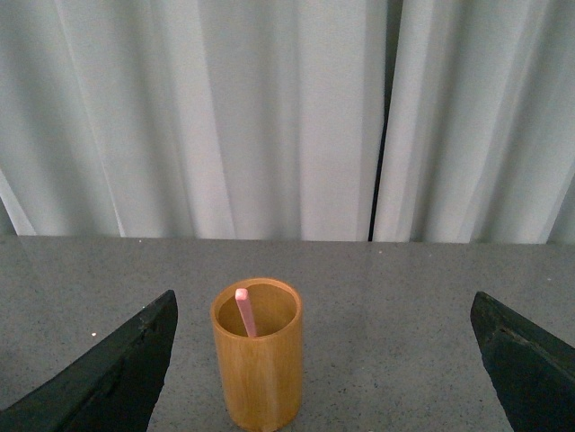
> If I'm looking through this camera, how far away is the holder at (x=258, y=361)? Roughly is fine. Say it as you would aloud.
two hundred ninety-three millimetres
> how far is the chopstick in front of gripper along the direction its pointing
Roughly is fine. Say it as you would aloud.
one hundred one millimetres
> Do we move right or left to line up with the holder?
left
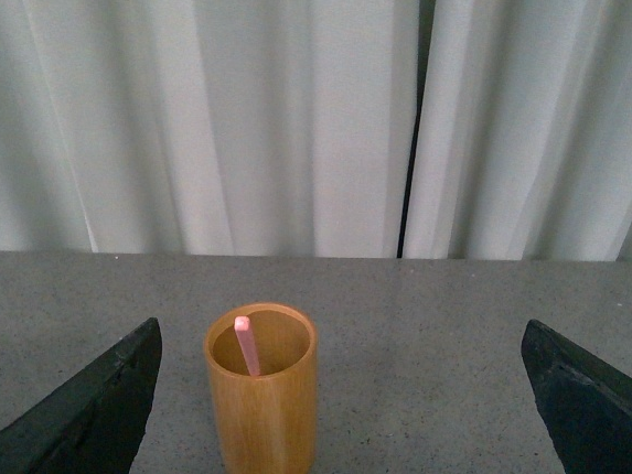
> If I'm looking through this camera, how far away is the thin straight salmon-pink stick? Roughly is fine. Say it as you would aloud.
two hundred thirty-nine millimetres
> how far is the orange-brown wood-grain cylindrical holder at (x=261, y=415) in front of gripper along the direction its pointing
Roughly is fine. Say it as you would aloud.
one hundred twenty millimetres
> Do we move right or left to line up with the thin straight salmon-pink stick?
left
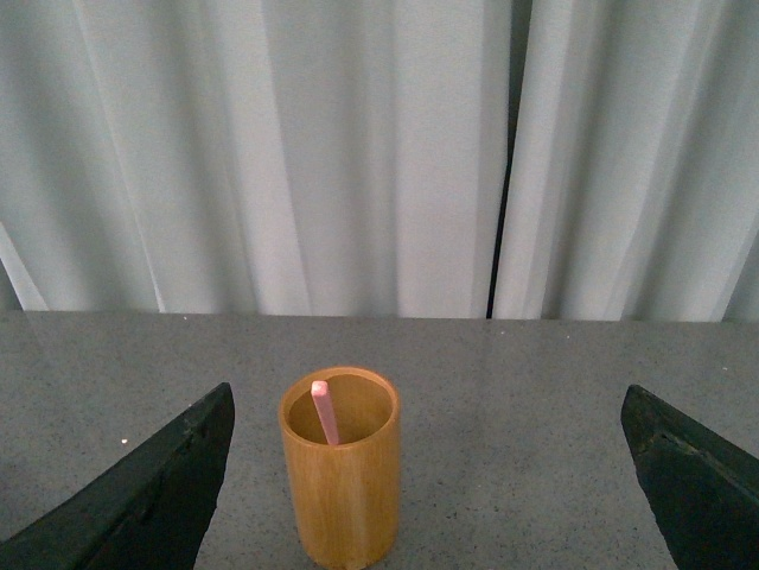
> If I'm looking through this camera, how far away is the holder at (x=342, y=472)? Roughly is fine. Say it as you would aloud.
two hundred ninety-two millimetres
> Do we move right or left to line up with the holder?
left
